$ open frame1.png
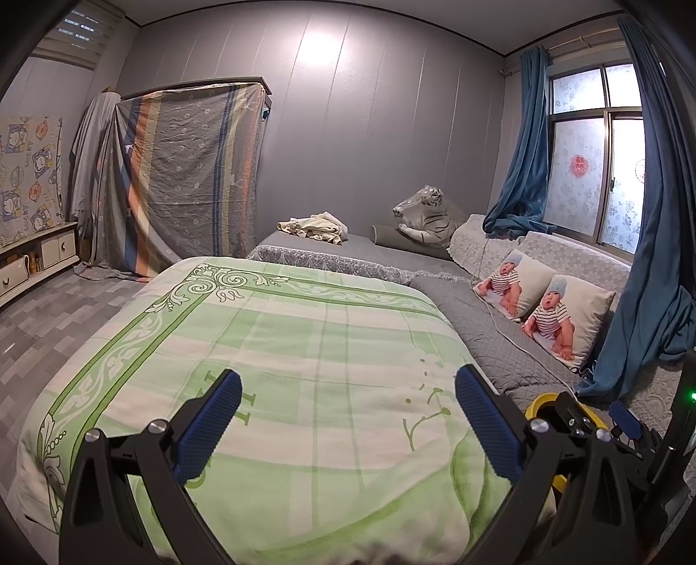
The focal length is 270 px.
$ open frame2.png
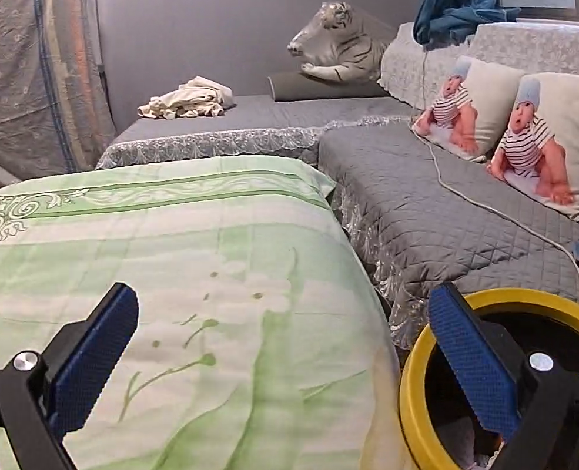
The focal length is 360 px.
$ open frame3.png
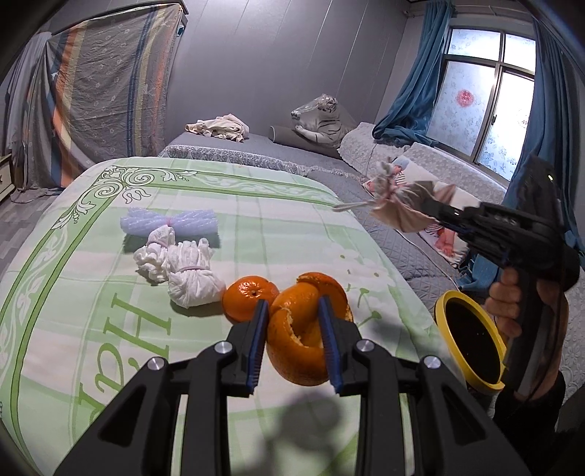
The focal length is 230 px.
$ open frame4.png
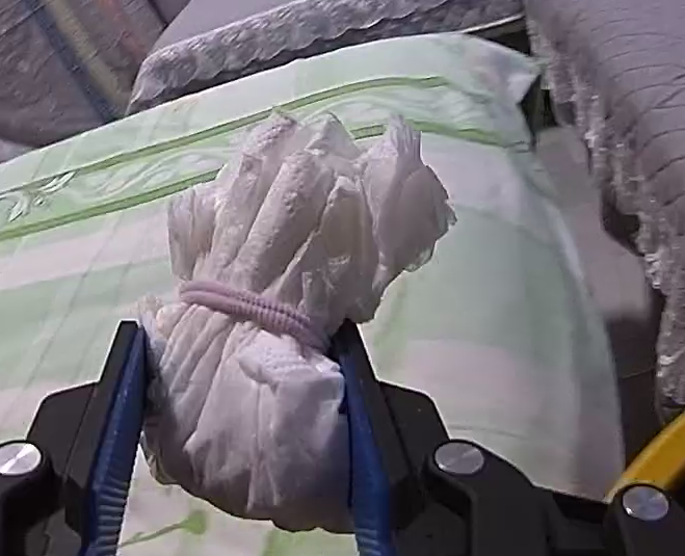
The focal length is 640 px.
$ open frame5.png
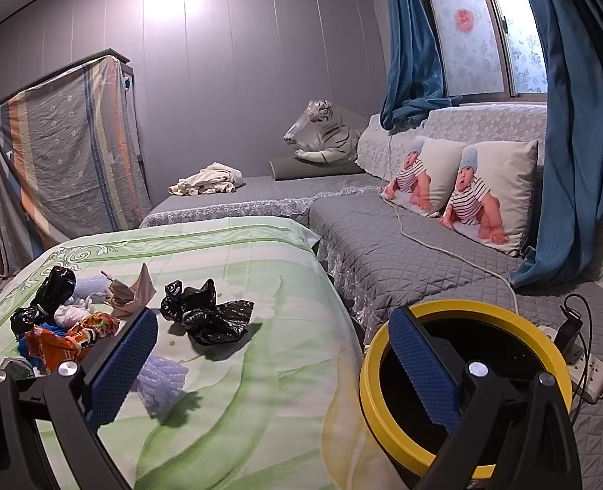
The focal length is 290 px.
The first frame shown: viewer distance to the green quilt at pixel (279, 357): 0.4 m
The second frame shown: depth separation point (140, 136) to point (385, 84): 0.6 m
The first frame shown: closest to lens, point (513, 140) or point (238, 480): point (238, 480)
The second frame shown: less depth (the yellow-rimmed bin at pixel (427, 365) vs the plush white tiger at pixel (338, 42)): the yellow-rimmed bin
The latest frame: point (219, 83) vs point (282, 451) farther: point (219, 83)
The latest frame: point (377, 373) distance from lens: 0.3 m
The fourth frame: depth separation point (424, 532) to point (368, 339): 0.3 m
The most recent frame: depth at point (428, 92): 1.6 m
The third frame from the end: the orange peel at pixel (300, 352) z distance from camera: 0.1 m
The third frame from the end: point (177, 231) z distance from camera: 0.3 m
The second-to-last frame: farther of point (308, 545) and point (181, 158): point (181, 158)
